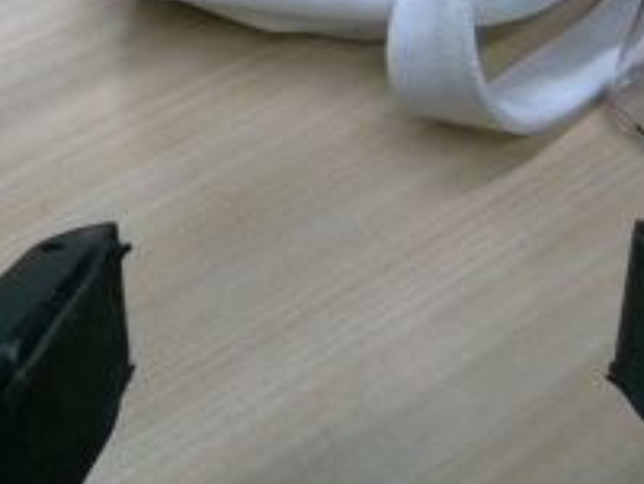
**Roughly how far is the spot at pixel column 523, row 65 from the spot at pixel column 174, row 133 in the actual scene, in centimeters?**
roughly 9.8 centimeters

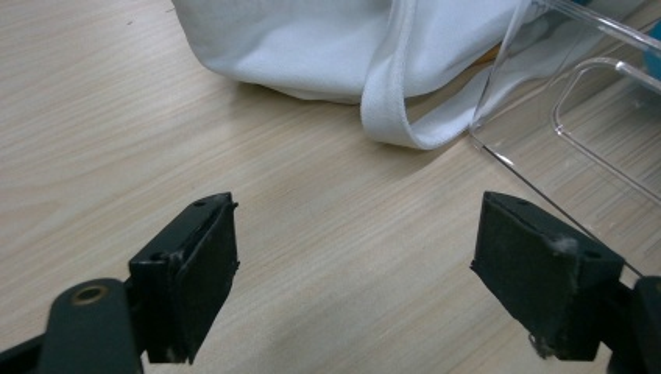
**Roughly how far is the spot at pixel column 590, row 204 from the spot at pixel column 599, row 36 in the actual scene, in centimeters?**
roughly 13.7 centimeters

